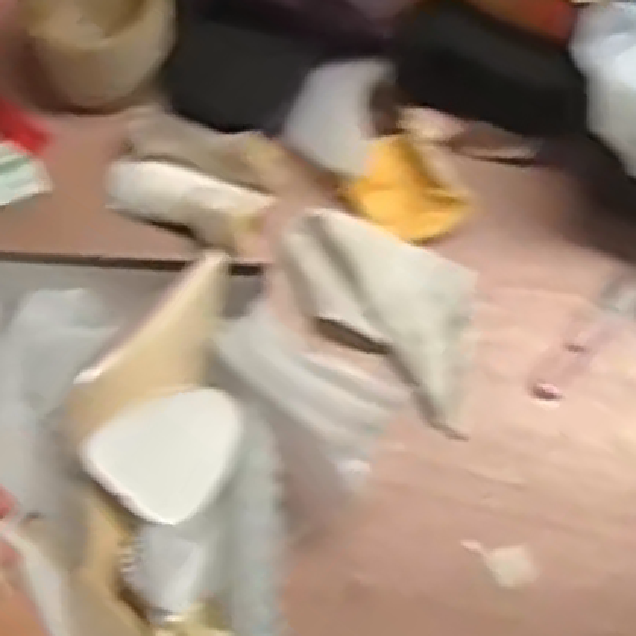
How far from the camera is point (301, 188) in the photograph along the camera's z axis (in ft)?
2.38

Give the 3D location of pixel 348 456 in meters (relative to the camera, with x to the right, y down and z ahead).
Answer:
(0.016, 0.075, 0.594)

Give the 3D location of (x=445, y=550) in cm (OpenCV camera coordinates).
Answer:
(7.8, 14.3, 67.9)

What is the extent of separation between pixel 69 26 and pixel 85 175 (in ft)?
0.31

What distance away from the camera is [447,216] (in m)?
0.71

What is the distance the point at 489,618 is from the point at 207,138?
354mm

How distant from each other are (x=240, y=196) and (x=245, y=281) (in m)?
0.10

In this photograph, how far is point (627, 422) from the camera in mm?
707

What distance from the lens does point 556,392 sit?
0.71 metres

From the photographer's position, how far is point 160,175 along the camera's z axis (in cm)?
71.7

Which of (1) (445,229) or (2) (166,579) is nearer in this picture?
(2) (166,579)

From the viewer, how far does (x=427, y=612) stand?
2.191 ft

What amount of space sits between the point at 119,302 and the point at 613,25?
32.4 cm

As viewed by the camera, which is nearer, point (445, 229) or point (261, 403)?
point (261, 403)

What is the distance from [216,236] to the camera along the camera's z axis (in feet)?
2.31

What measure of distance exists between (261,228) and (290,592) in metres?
0.23

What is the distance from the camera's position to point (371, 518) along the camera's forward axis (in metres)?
0.68

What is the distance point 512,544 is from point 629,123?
25.5 cm

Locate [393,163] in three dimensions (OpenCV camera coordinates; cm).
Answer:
(4.8, -9.9, 72.1)

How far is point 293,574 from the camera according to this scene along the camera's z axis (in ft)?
2.18

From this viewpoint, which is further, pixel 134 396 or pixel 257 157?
pixel 257 157
